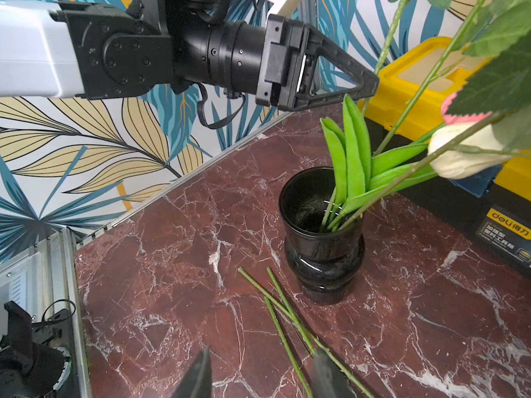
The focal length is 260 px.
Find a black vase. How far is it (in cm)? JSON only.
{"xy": [325, 256], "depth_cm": 29.1}
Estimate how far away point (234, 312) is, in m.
0.424
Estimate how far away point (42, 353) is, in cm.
38.3
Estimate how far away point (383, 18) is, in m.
0.509
